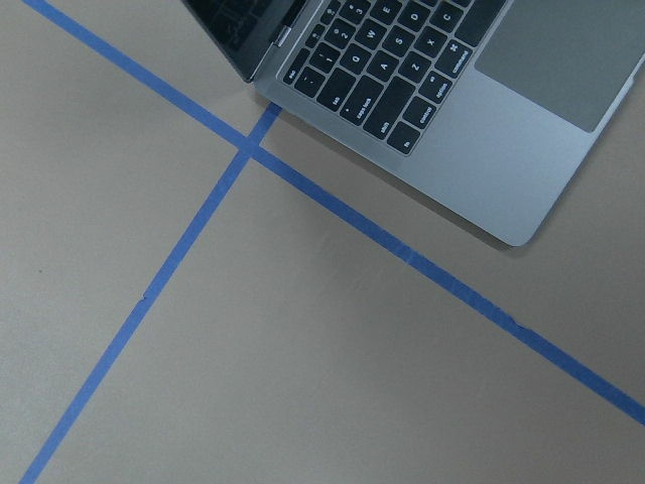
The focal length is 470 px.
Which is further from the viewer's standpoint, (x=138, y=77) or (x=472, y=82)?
(x=138, y=77)

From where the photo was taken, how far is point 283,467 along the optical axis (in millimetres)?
319

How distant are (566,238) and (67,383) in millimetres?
363

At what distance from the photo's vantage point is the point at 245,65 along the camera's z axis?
30.9 cm

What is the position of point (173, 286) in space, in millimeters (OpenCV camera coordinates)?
(-107, 31, 335)

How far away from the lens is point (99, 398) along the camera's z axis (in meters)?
0.340

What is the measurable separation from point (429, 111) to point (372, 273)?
0.114 metres

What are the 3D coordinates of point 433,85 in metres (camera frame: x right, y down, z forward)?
(0.074, -0.105, 0.310)

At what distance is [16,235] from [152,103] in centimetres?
14.5

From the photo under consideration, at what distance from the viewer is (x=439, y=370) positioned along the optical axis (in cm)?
30.7

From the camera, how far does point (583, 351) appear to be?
0.966 ft

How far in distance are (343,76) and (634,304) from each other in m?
0.238

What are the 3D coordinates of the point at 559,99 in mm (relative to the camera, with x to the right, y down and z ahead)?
(152, -93, 299)

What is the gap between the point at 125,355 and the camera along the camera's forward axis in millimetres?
338

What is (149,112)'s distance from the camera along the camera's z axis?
343mm

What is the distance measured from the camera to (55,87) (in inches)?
13.95

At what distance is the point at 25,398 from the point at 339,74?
1.084ft

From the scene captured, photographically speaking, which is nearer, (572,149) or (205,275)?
(572,149)

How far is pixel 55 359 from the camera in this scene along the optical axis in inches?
13.63

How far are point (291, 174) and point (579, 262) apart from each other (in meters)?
0.197
